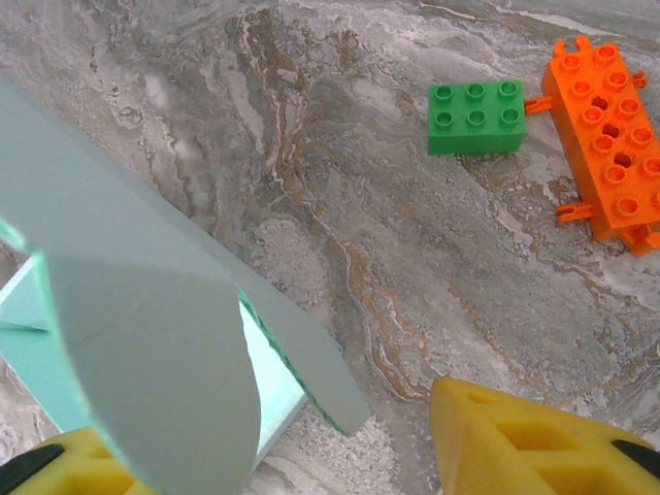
To touch the orange brick located at (609, 145), the robot must shift its gripper thirteen centimetres to the right, four centimetres up and twelve centimetres forward.
To line up with the green brick located at (475, 117), the gripper must shift right.
Along the gripper's pointing direction, the green brick located at (475, 117) lies ahead of the fingertips by fifteen centimetres.
